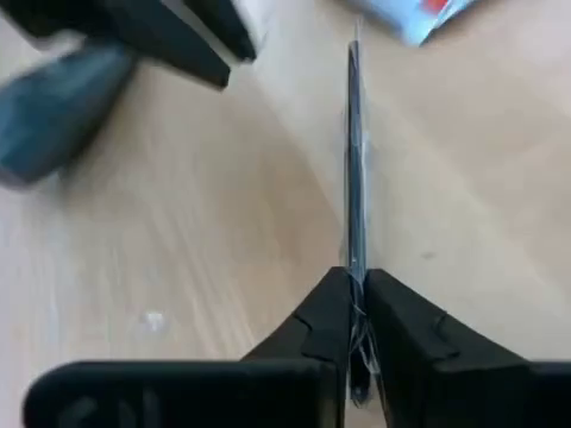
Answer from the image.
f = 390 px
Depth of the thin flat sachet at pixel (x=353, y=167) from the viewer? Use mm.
Its depth is about 146mm.
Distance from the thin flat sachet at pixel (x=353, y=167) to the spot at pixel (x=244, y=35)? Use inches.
It's about 2.4in.
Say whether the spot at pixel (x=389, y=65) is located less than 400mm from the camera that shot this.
Yes.
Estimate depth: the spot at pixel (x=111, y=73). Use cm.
I'd estimate 21.7cm.
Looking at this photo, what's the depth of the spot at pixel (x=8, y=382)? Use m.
Close to 0.158m.
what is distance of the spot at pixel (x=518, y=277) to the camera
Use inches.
Its depth is about 4.3in.
